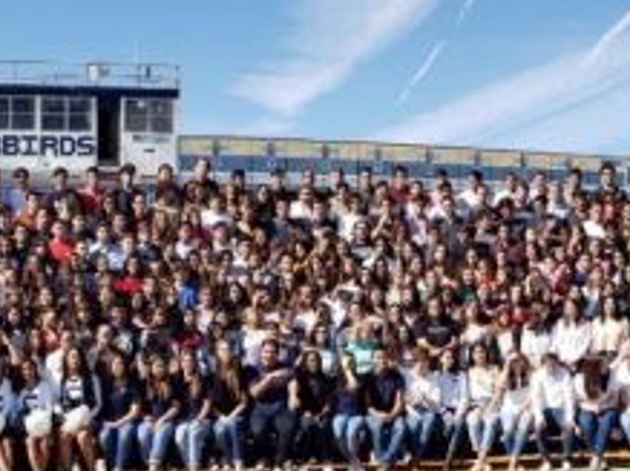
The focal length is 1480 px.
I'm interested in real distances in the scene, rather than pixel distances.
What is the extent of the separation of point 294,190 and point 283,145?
36364mm

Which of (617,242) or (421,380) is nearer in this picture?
(421,380)

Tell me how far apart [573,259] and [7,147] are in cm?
2064

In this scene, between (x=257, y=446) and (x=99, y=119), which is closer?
(x=257, y=446)

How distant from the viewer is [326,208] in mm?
20275

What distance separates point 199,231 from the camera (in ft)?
62.2

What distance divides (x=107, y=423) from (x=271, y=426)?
5.99 ft

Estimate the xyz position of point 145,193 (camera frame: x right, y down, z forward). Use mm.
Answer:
(-2264, -563, 20159)

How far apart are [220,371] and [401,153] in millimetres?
43786

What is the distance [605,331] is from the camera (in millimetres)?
18009

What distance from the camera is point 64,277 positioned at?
1696cm

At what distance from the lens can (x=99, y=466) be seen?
50.6 feet

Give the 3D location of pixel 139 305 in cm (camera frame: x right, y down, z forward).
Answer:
(-193, 79, 1662)

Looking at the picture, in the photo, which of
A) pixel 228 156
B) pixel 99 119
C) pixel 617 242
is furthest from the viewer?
pixel 228 156

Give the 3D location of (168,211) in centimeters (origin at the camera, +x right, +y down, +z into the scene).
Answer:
(-185, -31, 1908)

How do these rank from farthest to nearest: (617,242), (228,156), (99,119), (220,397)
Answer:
(228,156)
(99,119)
(617,242)
(220,397)

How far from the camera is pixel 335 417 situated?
654 inches

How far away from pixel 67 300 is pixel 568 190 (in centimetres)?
873

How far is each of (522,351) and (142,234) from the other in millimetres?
4535

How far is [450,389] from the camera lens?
17271mm

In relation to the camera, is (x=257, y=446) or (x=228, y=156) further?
(x=228, y=156)

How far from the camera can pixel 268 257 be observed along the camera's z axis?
61.0 feet

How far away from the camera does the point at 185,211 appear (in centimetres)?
1942
